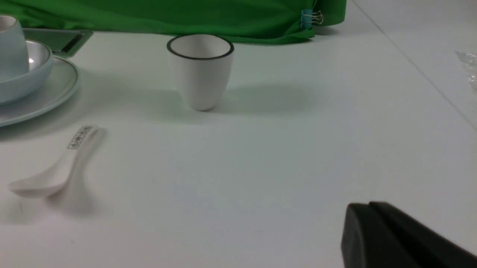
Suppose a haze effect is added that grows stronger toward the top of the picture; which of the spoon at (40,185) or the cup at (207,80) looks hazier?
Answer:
The cup.
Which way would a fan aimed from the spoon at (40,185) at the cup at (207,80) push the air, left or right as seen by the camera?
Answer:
Right.
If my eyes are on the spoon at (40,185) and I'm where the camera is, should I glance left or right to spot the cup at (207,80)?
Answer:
Right.
